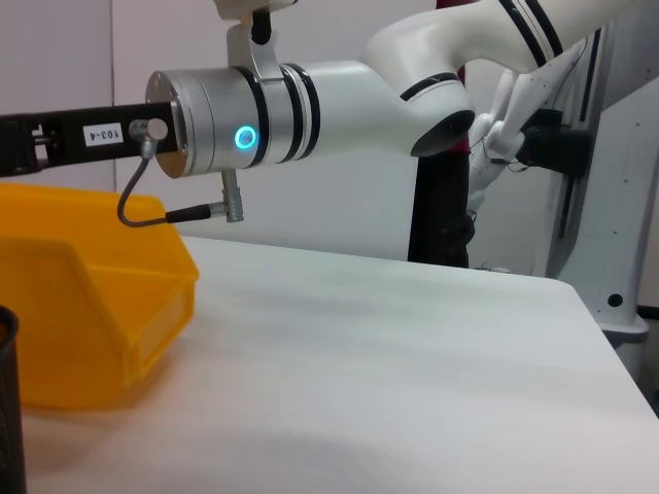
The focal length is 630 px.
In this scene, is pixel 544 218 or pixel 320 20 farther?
pixel 544 218

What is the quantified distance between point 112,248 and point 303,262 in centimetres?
29.7

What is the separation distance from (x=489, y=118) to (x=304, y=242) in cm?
134.7

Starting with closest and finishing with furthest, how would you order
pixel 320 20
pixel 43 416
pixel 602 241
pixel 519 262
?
pixel 43 416
pixel 320 20
pixel 602 241
pixel 519 262

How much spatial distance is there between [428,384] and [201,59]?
512 mm

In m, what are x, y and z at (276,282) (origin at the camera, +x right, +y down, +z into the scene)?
(-0.050, 0.036, 0.687)

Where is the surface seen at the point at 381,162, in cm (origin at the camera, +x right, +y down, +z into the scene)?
(7.5, -11.2, 79.7)

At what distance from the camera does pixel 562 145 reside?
75.85 inches

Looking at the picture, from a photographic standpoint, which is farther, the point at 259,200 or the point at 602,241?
the point at 602,241

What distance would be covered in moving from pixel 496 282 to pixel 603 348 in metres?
0.178

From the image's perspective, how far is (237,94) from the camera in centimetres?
35.7

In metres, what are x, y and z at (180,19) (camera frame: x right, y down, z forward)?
(-0.174, -0.284, 0.776)

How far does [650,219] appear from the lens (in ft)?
6.336

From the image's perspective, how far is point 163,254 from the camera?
497 mm

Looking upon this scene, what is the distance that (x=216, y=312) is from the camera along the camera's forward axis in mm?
594

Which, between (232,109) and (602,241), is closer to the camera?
(232,109)

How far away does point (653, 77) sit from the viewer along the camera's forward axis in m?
1.812

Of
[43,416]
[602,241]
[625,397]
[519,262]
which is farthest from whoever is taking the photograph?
[519,262]

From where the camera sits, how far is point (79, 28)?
731 mm

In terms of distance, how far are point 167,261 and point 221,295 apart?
5.68 inches

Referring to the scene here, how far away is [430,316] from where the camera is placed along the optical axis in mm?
623

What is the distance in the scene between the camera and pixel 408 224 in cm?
82.0

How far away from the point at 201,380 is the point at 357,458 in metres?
0.141
